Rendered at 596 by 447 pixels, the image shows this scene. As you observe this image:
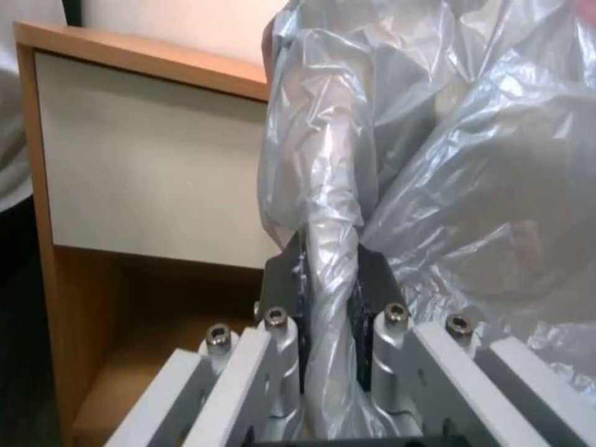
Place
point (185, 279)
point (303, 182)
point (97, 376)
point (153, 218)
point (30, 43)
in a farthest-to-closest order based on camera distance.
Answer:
point (185, 279)
point (97, 376)
point (153, 218)
point (30, 43)
point (303, 182)

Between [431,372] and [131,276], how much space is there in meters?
0.63

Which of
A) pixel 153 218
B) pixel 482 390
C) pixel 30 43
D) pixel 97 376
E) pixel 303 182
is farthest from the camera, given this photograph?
pixel 97 376

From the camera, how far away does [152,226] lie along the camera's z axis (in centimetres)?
33.9

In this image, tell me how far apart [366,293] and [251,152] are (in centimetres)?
25.3

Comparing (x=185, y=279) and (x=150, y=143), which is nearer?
(x=150, y=143)

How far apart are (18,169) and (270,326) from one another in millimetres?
428

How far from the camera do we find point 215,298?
0.65 metres

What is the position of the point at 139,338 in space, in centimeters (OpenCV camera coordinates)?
(-28.1, 14.9, 53.4)

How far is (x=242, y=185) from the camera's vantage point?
1.123ft

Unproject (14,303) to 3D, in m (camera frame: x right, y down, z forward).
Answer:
(-0.446, 0.091, 0.467)

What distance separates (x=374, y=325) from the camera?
0.317 feet

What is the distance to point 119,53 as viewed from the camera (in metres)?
0.27

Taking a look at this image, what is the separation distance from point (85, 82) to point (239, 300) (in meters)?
0.45

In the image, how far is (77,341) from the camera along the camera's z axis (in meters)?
0.40

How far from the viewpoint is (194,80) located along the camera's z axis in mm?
289

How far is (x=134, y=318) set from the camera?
1.848ft

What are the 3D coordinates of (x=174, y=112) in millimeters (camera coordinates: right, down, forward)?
(-127, -88, 307)

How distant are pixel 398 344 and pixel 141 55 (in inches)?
11.56

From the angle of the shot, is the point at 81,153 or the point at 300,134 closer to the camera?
the point at 300,134

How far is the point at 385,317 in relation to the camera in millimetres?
96

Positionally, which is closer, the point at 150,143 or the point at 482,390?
the point at 482,390

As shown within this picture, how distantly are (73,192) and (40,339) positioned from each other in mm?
348
